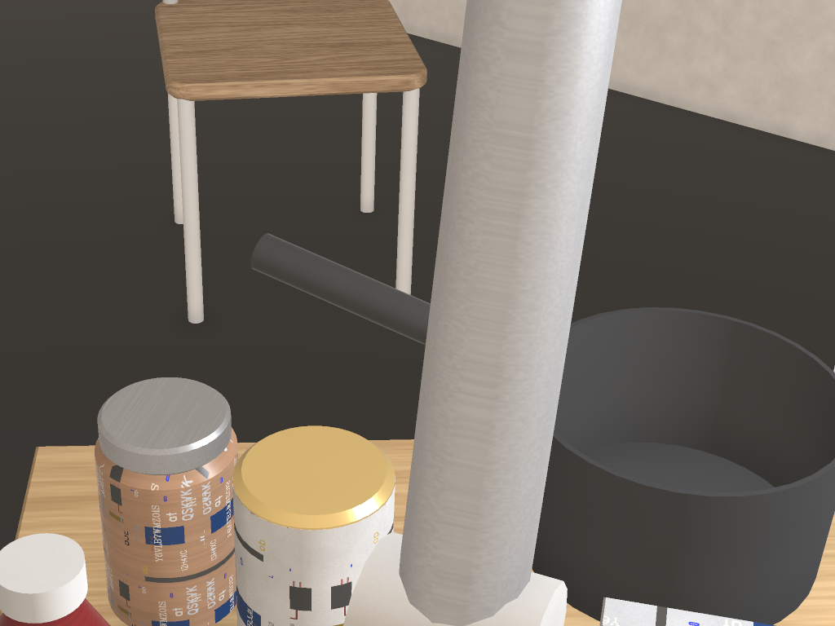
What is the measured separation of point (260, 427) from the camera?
2346mm

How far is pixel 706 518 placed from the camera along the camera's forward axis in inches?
27.00

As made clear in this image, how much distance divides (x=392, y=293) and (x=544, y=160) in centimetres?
36.9

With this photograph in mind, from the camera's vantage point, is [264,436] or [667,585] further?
[264,436]

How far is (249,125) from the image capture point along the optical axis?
3336 mm

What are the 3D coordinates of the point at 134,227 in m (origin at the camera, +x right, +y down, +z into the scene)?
(-0.564, -0.170, 2.900)

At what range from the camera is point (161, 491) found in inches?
26.14

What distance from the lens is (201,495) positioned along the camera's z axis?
67.3 centimetres

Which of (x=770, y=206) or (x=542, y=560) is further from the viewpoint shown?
(x=770, y=206)

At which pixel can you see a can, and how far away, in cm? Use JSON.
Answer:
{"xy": [307, 523], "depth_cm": 63.1}

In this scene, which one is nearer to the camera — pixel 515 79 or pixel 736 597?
pixel 515 79

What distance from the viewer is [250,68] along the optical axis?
243.1cm

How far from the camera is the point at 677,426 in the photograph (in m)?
0.858

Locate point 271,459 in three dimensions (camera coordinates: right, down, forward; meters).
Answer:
(-0.067, 0.067, 0.664)

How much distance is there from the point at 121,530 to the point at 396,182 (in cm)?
246.5

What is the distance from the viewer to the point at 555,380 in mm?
468

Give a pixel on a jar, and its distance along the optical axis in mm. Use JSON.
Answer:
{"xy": [167, 502], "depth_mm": 668}

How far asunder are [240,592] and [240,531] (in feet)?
0.128

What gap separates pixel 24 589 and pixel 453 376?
0.512 ft
